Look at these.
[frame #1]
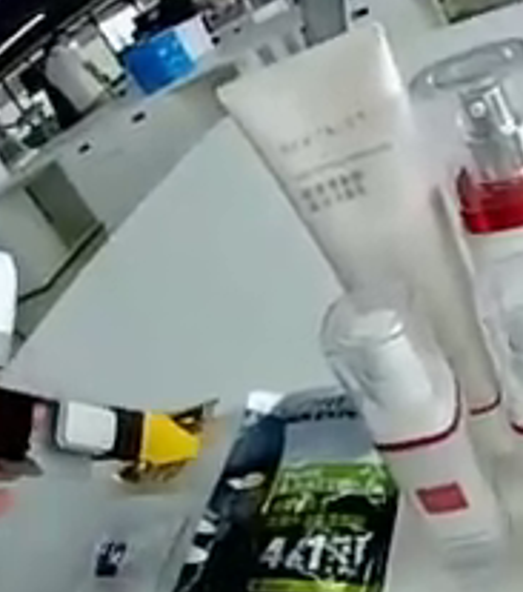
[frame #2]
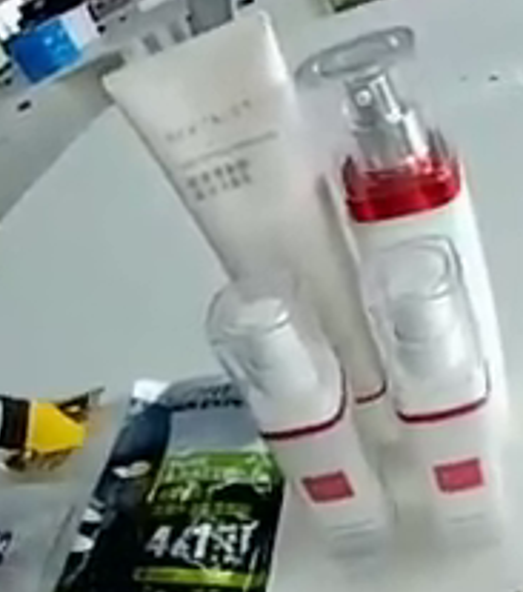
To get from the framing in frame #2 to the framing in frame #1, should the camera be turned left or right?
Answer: Left.
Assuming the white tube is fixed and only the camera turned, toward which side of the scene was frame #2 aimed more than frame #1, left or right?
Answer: Right.
